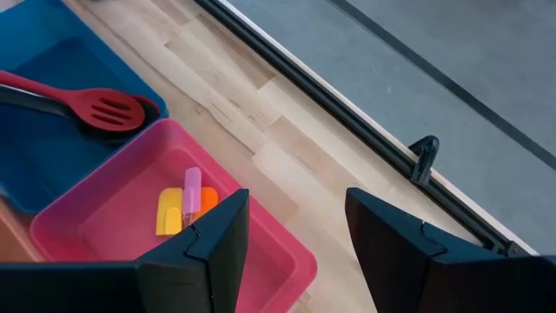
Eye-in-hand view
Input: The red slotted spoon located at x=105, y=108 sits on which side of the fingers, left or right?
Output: left
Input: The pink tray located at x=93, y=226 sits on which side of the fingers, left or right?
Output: left
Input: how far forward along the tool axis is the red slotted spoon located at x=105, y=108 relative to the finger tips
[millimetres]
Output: 268 mm
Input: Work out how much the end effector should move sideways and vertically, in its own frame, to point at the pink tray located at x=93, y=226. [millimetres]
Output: 241 mm left, then 153 mm down
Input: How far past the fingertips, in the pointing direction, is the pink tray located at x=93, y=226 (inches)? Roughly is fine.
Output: 8 in
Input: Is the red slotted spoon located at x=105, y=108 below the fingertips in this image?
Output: no
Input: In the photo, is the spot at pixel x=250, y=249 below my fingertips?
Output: yes
